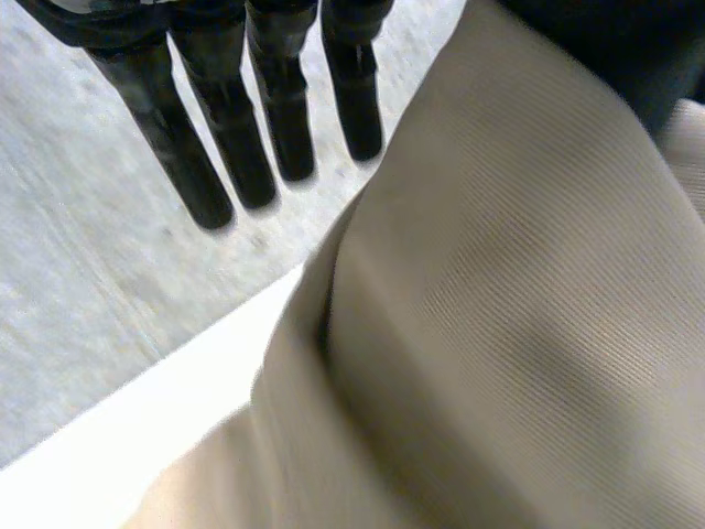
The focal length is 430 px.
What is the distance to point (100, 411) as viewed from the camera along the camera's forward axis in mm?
524

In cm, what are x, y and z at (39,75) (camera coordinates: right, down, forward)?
(-37.4, -22.9, 50.9)

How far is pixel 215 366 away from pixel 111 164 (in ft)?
0.98

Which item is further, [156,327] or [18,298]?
[156,327]

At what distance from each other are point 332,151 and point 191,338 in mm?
390

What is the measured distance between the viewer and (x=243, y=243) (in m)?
0.66

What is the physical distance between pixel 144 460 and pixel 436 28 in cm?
93.6

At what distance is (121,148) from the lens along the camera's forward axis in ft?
1.84

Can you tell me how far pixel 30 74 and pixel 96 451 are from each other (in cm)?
43.6

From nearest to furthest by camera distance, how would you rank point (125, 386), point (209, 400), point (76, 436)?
point (209, 400)
point (76, 436)
point (125, 386)

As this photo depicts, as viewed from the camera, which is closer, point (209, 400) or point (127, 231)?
point (209, 400)

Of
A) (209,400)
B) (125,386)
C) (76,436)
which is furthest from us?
(125,386)

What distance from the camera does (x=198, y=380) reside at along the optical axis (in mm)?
472

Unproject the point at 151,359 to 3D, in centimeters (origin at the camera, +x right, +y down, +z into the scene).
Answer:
(-27.6, 12.5, 58.7)

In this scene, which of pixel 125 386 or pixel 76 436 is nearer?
pixel 76 436

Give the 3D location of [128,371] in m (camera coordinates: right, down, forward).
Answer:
(-0.299, 0.138, 0.570)

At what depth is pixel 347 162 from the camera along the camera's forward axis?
0.78 meters

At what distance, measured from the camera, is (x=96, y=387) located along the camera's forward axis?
548 millimetres

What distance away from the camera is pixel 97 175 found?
54.7 cm

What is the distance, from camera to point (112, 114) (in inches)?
21.89

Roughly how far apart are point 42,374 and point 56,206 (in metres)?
0.20

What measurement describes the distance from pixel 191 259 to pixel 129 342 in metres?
0.14

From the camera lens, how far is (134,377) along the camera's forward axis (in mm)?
576
